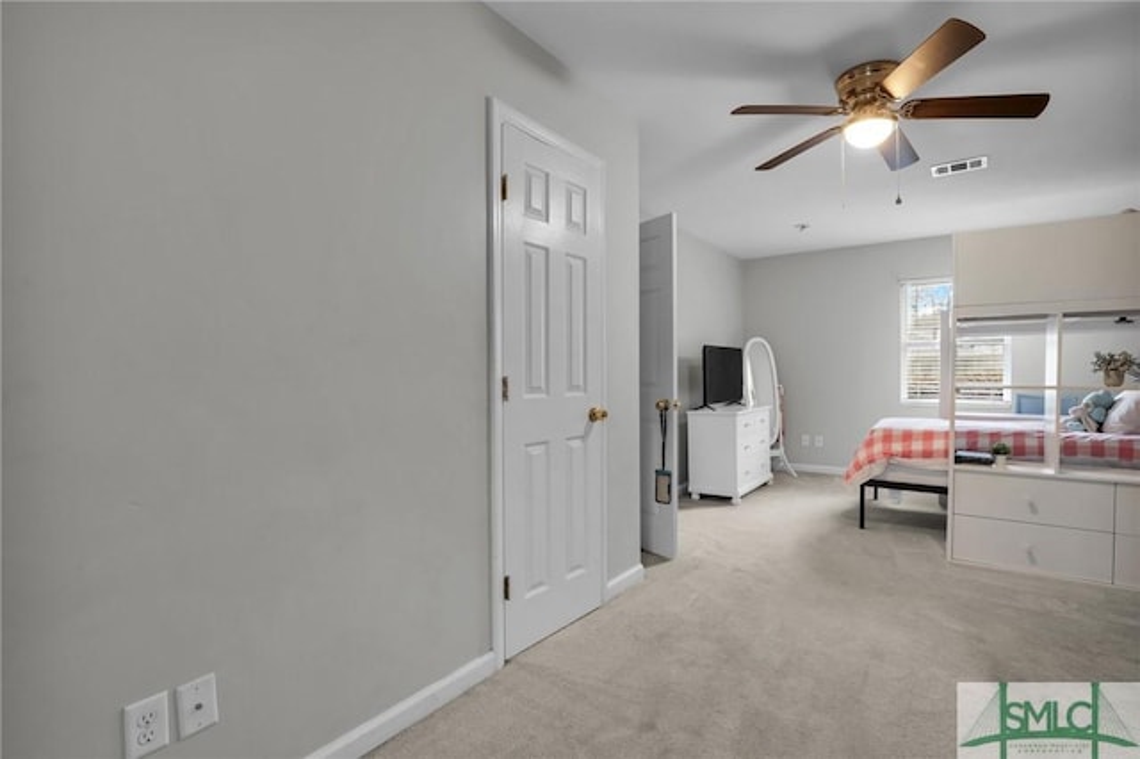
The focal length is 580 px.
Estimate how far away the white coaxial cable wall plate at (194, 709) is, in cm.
131.3
